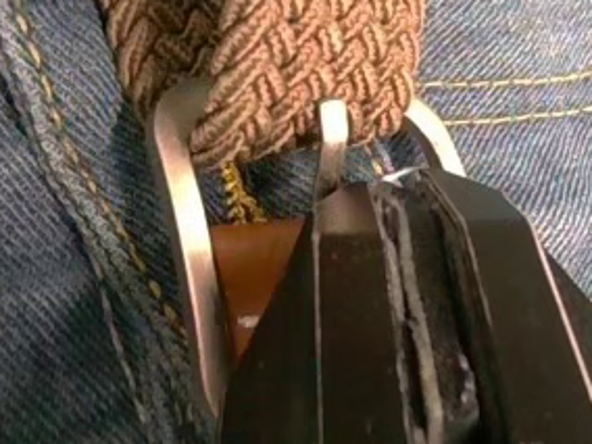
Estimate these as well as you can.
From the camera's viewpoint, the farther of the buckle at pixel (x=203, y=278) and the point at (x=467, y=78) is the point at (x=467, y=78).
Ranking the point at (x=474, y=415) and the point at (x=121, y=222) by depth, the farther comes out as the point at (x=121, y=222).
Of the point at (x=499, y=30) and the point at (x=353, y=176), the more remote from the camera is the point at (x=499, y=30).
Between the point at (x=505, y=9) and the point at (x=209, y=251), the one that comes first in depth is the point at (x=209, y=251).
